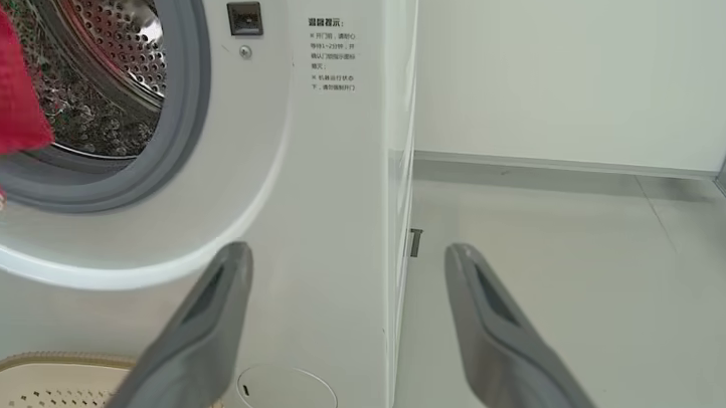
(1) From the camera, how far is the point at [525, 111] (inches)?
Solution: The point at [525, 111] appears at a camera distance of 35.8 inches.
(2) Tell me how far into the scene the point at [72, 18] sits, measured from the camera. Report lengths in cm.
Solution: The point at [72, 18] appears at a camera distance of 68.0 centimeters.
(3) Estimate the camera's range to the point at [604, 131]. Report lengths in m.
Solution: The camera is separated from the point at [604, 131] by 0.907 meters.
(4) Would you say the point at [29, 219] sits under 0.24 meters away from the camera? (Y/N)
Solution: N.
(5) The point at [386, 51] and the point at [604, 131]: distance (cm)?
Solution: The vector from the point at [386, 51] to the point at [604, 131] has a length of 73.7 centimeters.
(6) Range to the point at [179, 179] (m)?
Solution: The z-distance from the camera to the point at [179, 179] is 0.389 meters.
